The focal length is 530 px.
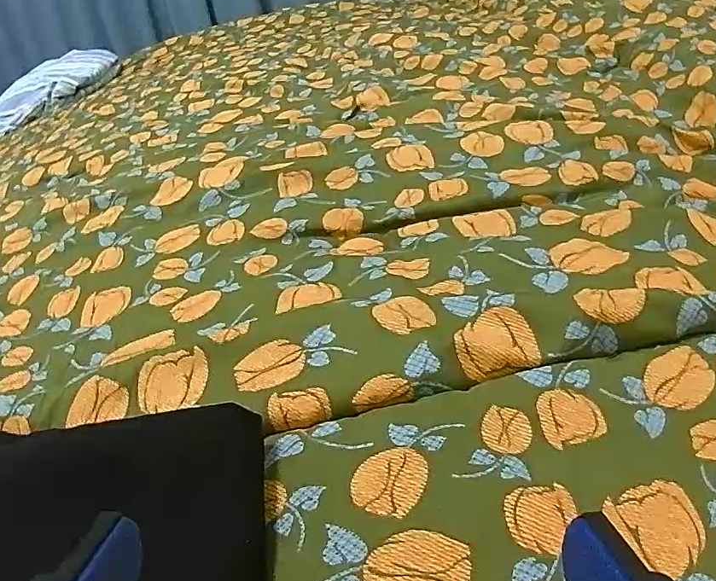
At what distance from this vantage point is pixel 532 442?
22.9cm

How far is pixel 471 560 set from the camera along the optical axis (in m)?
0.185

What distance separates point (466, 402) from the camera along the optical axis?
0.833 feet

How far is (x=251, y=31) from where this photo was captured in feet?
4.634

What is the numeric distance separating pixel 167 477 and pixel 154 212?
32.8 cm

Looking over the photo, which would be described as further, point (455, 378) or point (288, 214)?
point (288, 214)

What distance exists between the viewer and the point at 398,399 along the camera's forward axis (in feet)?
0.871

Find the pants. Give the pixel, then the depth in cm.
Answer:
(42, 532), 20.0 cm

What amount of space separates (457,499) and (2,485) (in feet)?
0.764

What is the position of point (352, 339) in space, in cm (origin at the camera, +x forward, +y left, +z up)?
(29.5, 0.3, -2.8)

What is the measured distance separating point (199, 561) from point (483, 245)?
26.6cm

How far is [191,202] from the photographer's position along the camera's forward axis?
19.21 inches

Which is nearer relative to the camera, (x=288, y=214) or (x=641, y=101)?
(x=288, y=214)

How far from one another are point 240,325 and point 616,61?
666mm

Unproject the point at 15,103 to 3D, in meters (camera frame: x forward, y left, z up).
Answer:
(1.224, 0.976, 0.585)

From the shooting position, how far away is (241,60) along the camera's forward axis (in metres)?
1.048

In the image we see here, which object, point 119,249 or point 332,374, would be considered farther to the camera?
point 119,249

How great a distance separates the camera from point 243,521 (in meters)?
0.210
